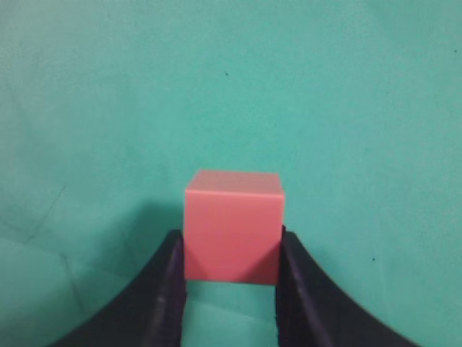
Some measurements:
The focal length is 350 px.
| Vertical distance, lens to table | 0.19 m |
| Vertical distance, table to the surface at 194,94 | 0.00 m |
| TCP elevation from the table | 0.07 m |
